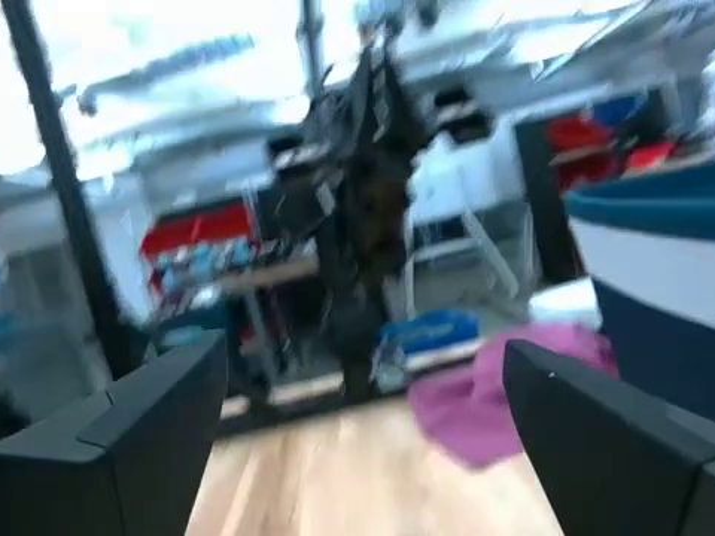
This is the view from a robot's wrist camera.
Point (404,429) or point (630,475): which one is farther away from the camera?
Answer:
Point (404,429)
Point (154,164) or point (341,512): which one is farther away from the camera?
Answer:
Point (154,164)
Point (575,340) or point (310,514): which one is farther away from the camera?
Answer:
Point (575,340)
